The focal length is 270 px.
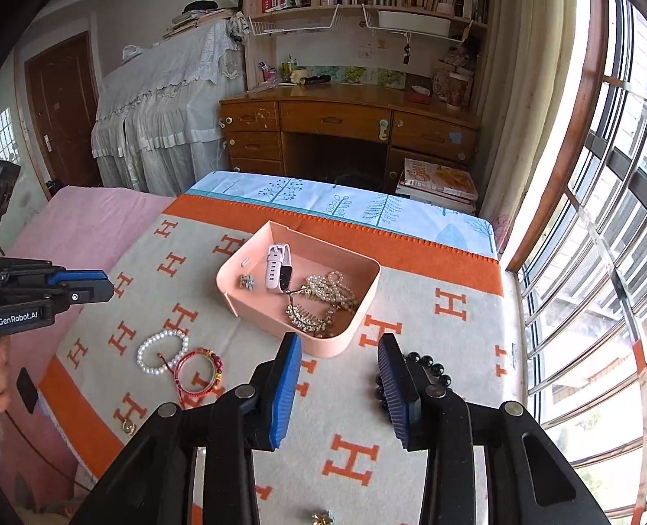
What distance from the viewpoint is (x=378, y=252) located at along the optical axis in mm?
378

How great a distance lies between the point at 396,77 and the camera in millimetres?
1196

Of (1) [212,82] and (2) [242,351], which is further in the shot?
(1) [212,82]

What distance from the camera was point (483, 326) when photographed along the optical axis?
0.28 metres

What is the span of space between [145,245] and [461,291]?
52.8cm

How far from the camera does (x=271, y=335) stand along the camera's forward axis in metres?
0.29

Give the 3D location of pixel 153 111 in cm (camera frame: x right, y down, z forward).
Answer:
(-102.9, -92.0, 116.9)

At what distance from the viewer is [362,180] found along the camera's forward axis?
1.31 meters

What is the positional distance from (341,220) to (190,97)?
1.26 metres

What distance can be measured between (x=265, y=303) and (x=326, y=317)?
0.08m

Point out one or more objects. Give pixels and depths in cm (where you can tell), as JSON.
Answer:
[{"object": "black bead bracelet", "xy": [431, 369]}, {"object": "wooden desk", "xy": [349, 118], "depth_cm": 96.7}, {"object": "white watch", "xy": [277, 269], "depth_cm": 30.8}, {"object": "red bracelet", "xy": [206, 354]}, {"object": "flower brooch", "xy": [323, 520]}, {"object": "white pearl bracelet", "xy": [143, 356]}]

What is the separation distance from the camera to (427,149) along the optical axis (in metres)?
0.93

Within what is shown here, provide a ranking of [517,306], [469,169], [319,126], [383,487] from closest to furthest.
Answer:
[383,487]
[517,306]
[469,169]
[319,126]

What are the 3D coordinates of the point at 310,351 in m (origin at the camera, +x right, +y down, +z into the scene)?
(-0.014, 0.091, 0.262)

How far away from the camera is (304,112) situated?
1.02 m

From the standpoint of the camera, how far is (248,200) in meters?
0.49

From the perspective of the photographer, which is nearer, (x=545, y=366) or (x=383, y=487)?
(x=383, y=487)

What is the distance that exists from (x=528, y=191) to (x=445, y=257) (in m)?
0.33
